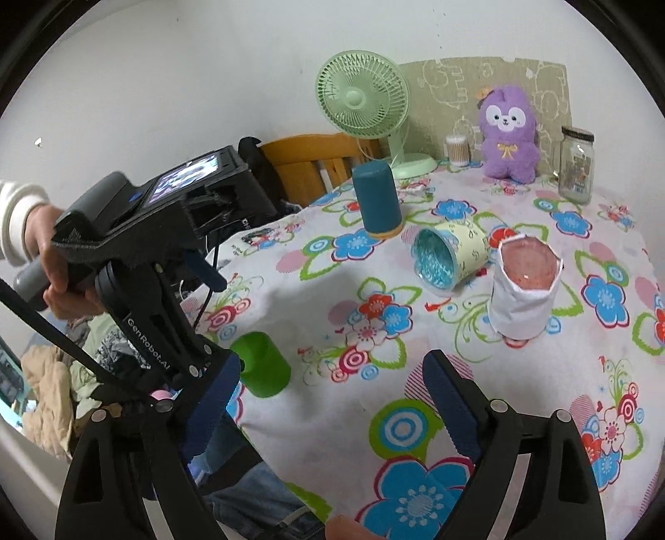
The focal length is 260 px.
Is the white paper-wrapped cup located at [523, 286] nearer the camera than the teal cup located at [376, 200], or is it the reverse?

The white paper-wrapped cup is the nearer one.

